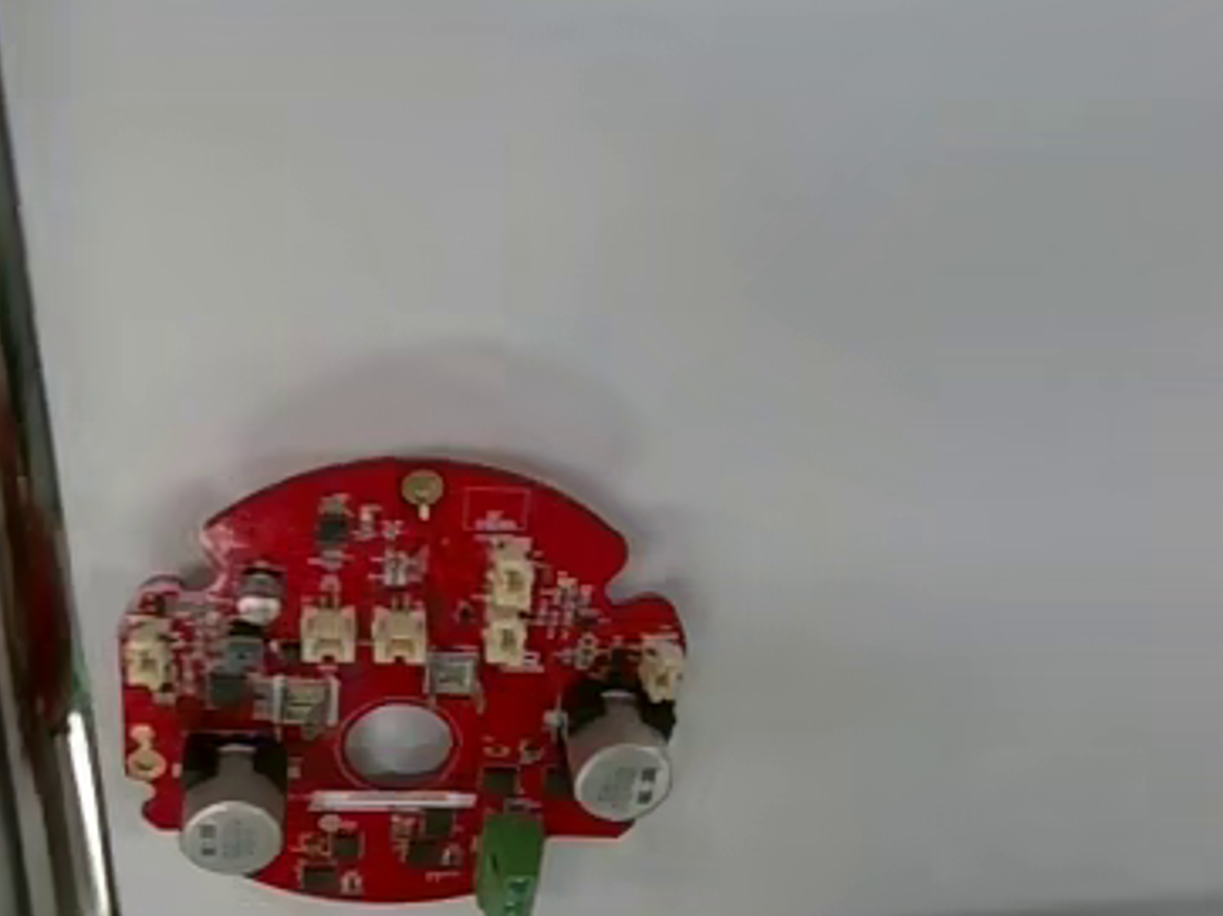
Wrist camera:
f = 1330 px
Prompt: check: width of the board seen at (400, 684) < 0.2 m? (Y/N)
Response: Y

